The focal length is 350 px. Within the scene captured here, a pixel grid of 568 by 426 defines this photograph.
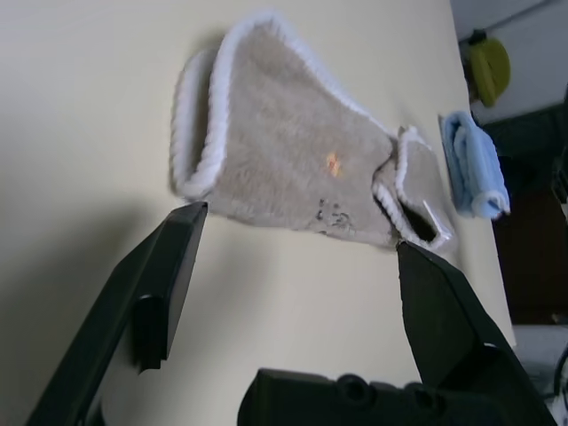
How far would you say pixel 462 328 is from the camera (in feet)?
0.27

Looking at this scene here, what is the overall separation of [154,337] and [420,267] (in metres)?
0.08

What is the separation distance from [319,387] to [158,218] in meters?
0.12

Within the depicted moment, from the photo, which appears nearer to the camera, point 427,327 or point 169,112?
point 427,327

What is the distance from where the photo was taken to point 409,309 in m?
0.11

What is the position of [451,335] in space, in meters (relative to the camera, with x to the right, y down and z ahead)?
(0.042, 0.030, 0.087)

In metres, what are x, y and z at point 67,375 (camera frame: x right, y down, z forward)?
(-0.043, 0.032, 0.068)

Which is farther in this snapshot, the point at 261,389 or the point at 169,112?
the point at 169,112

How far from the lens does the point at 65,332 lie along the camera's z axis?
12.4cm

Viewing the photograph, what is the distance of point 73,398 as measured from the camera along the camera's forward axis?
65 millimetres

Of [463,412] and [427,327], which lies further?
[427,327]

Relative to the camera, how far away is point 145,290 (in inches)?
3.50

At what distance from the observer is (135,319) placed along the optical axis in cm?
8.7

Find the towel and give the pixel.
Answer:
(284,169)

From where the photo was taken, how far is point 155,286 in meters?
0.09

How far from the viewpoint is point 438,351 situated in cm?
9.1

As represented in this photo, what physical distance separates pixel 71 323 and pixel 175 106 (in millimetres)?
108
